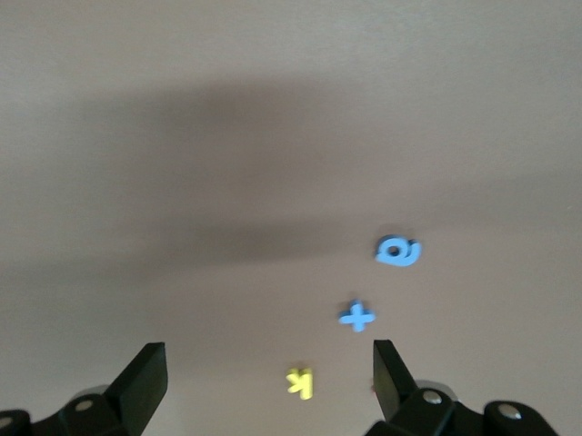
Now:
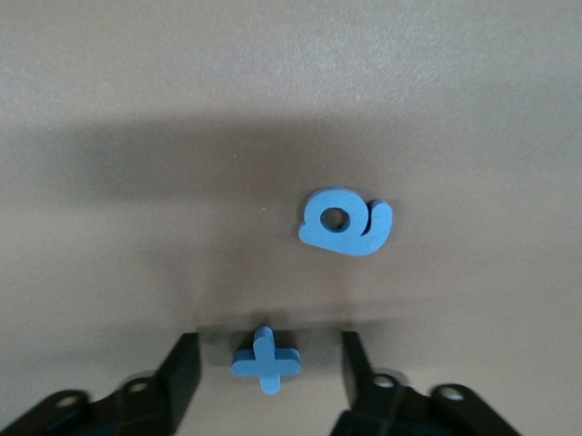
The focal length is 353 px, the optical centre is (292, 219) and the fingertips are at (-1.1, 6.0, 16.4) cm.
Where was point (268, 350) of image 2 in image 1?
[358, 310]
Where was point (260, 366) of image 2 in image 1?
[354, 318]
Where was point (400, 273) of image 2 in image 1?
[424, 272]
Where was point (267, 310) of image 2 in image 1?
[357, 291]
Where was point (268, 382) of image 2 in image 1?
[357, 326]
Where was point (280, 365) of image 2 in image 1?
[364, 317]
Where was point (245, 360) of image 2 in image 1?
[346, 315]
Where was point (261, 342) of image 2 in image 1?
[355, 307]
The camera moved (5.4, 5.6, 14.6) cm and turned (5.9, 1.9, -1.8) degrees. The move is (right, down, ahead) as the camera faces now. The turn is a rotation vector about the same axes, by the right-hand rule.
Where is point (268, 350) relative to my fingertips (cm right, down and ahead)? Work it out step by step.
Match in image 1: (358, 310)
Lens distortion: small
Corrected for the turn = (358, 310) rotated by (-5.9, -1.9, 1.8) degrees = (344, 351)
Disparity in x = 344 − 268 = 76 px
Pixels from centre = 344 − 292 = 52 px
Depth = (focal length × move right − pixels from centre × move ahead) / disparity = (353 × 5.4 − 52 × 14.6) / 76 = (1906.2 − 759.2) / 76 = 1147 / 76 = 15.1 cm
Right of the camera = (x − centre x) × depth / focal length = (268 − 292) × 15.1 / 353 = -1.0 cm
Down from the camera = (y − centre y) × depth / focal length = (350 − 219) × 15.1 / 353 = 5.6 cm
Offset = (right, down, depth) − fingertips = (-1.0, 5.6, 15.1) − (-1.1, 6.0, 16.4) = (0.1, -0.4, -1.3) cm
Is that point where the fingertips would close? yes
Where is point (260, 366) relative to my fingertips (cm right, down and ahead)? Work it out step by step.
Match in image 1: (354, 318)
Lens distortion: small
Corrected for the turn = (354, 318) rotated by (-5.9, -1.9, 1.8) degrees = (340, 360)
Disparity in x = 340 − 260 = 80 px
Pixels from centre = 340 − 292 = 48 px
Depth = (focal length × move right − pixels from centre × move ahead) / disparity = (353 × 5.4 − 48 × 14.6) / 80 = (1906.2 − 700.8) / 80 = 1205.4 / 80 = 15.1 cm
Right of the camera = (x − centre x) × depth / focal length = (260 − 292) × 15.1 / 353 = -1.4 cm
Down from the camera = (y − centre y) × depth / focal length = (366 − 219) × 15.1 / 353 = 6.3 cm
Offset = (right, down, depth) − fingertips = (-1.4, 6.3, 15.1) − (-1.1, 6.0, 16.4) = (-0.3, 0.3, -1.3) cm
Is that point where the fingertips would close? yes
